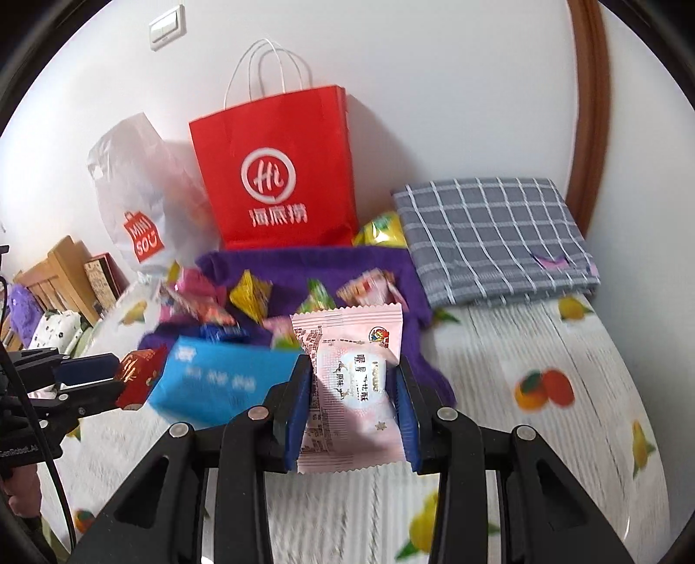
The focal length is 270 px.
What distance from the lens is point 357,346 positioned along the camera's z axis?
4.45 inches

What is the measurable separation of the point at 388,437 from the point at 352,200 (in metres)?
0.368

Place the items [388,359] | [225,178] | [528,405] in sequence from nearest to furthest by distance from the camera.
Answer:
[388,359] < [528,405] < [225,178]

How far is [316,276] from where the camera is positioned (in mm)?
396

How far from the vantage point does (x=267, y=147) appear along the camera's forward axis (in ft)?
1.026

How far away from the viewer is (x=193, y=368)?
8.22 inches

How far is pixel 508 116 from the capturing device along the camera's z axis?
338mm

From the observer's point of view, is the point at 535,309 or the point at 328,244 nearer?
the point at 535,309

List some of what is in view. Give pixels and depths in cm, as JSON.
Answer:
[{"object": "pink snack packet", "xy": [348, 377], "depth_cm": 10.4}]

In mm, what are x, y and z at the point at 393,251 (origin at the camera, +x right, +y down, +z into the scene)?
(57, -62, 377)

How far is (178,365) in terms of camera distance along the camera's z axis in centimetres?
21.1

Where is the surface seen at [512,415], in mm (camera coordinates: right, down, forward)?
(153, 116, 205)

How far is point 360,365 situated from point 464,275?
0.859ft

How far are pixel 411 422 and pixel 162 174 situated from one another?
479mm

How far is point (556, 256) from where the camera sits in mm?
342

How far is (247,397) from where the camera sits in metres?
0.187

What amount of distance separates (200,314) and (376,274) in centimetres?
21.7

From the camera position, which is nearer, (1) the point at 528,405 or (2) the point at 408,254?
(1) the point at 528,405
